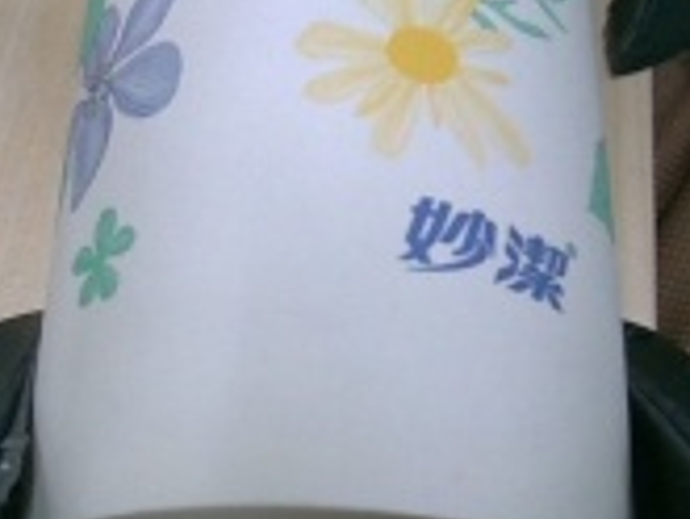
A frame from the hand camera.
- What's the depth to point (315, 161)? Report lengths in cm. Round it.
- 6 cm.
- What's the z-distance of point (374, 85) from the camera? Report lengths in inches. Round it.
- 3 in.
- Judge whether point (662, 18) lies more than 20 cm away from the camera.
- No.
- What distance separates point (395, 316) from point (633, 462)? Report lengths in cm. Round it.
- 3 cm.
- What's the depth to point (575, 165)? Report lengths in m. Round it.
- 0.07 m.
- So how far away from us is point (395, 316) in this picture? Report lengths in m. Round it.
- 0.06 m.
